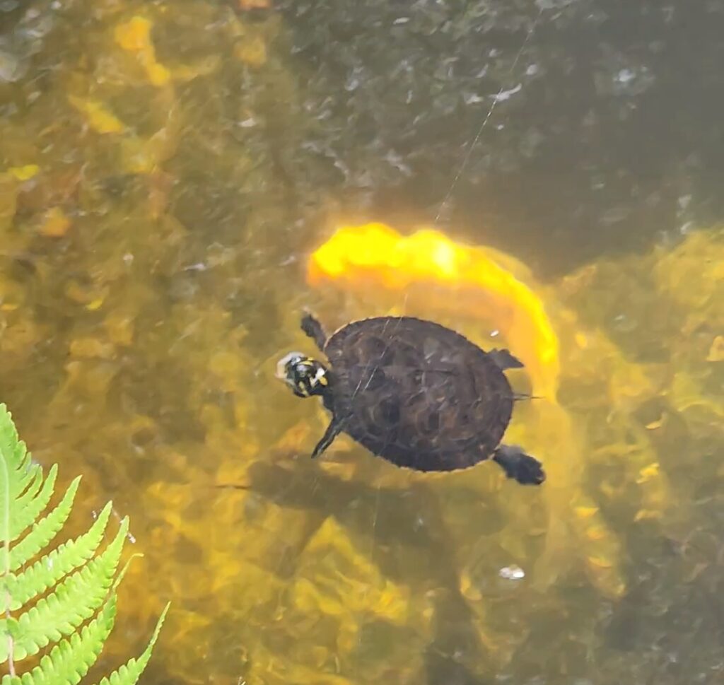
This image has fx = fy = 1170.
Estimate the dark turtle shell's real width, not how big it looks in the image. (in mm)
105 mm
How far away does the dark turtle shell sit from the point where this was shot? (in mm)
850 mm
